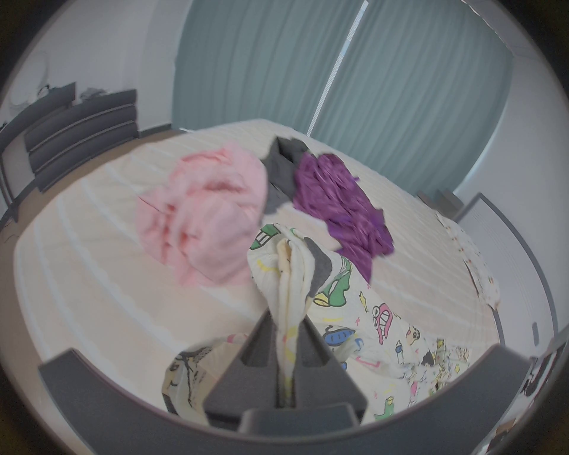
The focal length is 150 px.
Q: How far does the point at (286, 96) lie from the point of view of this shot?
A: 1056 mm
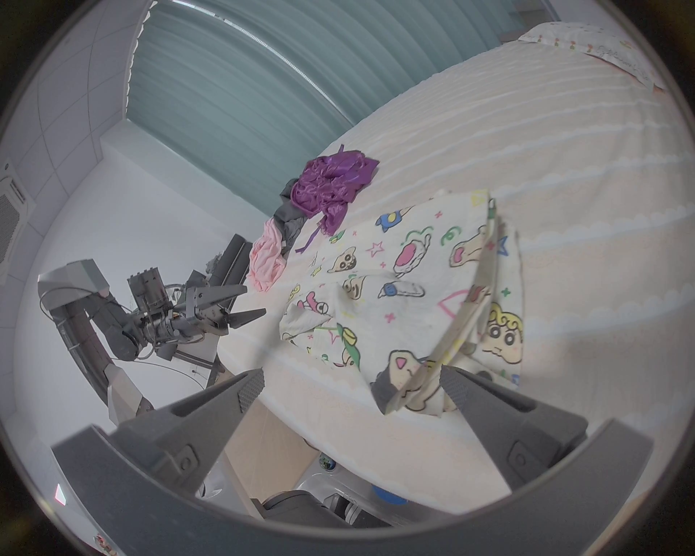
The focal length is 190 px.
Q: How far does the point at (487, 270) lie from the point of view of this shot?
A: 121 mm
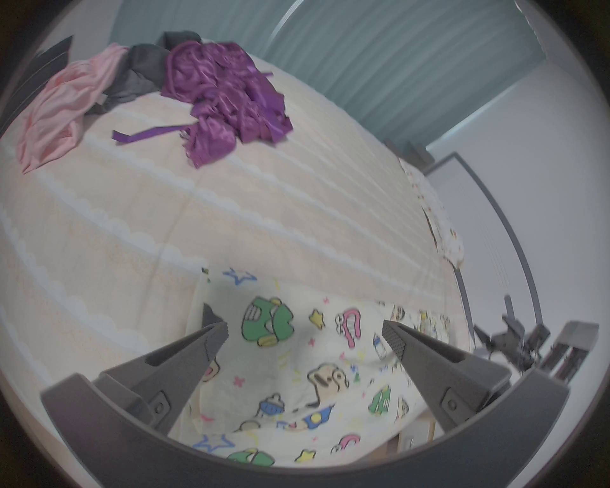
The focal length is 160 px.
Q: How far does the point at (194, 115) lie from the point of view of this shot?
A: 186 mm
